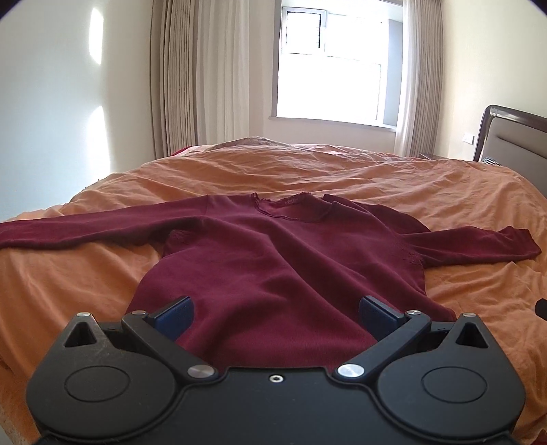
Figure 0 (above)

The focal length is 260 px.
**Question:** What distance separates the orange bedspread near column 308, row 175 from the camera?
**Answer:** I'd estimate 0.68 metres.

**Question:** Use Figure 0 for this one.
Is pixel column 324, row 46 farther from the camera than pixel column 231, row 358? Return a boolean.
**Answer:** true

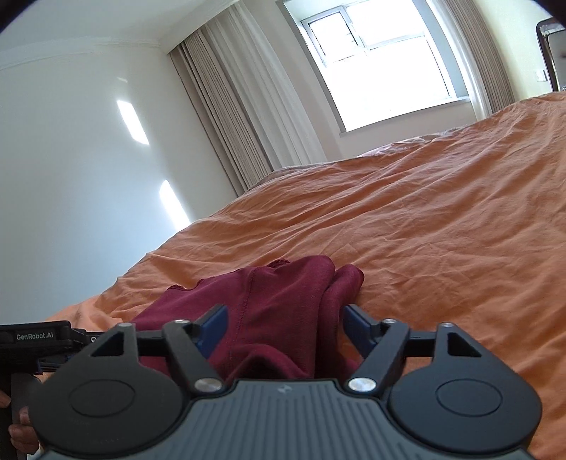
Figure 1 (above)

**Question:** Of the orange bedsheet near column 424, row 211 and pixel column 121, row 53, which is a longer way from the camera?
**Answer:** Pixel column 121, row 53 is further away.

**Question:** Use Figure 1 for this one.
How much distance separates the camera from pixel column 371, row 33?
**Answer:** Approximately 2.17 metres.

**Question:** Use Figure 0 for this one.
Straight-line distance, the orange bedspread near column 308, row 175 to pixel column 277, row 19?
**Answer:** Best guess: 2.50 metres.

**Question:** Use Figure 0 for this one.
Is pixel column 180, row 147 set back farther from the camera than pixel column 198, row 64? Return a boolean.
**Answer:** true

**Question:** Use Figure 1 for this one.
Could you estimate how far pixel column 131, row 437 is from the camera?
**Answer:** Roughly 0.03 metres from the viewpoint.

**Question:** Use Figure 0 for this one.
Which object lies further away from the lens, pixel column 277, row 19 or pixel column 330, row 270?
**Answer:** Farther: pixel column 277, row 19

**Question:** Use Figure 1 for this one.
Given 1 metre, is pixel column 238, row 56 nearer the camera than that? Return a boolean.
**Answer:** false

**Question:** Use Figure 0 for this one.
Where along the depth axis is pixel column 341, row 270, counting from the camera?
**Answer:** Around 0.33 metres.

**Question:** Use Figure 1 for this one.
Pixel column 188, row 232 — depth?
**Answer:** About 0.69 metres.

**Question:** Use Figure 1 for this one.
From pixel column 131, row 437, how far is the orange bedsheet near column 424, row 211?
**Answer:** Roughly 0.36 metres in a straight line.

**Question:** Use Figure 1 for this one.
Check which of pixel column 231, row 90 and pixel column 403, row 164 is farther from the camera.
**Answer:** Pixel column 231, row 90 sits farther back.

